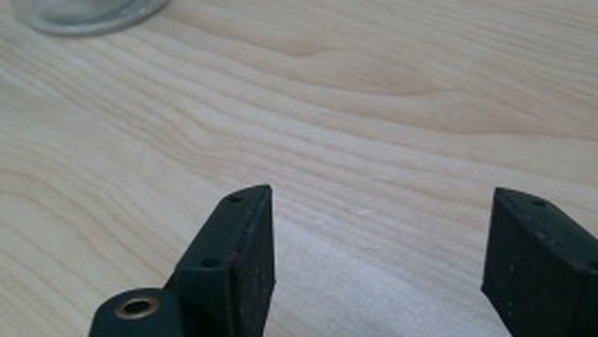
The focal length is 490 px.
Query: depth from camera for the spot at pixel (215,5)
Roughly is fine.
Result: 10 inches.
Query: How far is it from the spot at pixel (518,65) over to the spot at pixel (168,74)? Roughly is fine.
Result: 6 inches.
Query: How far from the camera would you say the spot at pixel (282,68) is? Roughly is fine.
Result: 8 inches.
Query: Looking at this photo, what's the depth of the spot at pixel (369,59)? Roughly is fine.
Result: 8 inches.
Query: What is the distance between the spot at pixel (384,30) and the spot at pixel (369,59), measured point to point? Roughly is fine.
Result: 1 inch.
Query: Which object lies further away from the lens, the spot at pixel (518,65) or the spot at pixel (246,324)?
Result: The spot at pixel (518,65).
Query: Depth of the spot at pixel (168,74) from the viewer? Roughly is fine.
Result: 8 inches.
